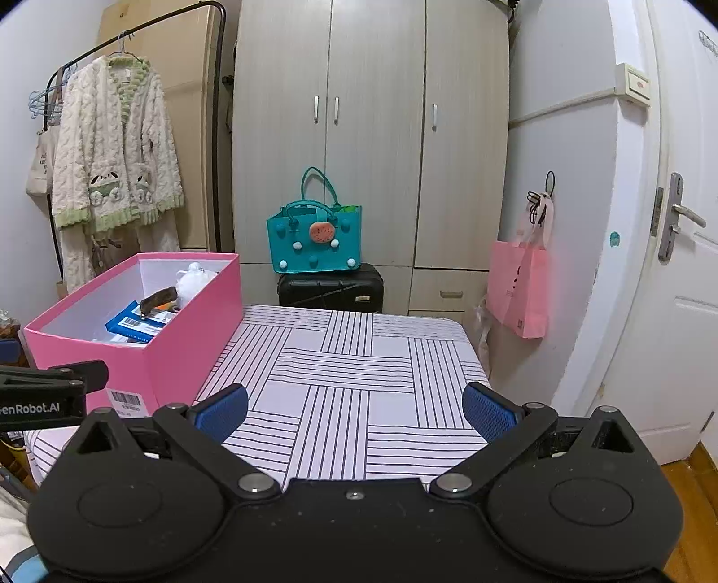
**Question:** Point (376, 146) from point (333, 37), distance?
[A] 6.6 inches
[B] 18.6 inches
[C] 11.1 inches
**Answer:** B

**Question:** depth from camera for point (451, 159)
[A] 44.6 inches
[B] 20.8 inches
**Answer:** A

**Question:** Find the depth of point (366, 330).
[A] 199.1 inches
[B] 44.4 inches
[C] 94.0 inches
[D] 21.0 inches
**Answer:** D

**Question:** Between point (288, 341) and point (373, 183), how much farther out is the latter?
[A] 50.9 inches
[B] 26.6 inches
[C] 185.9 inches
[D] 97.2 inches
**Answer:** B

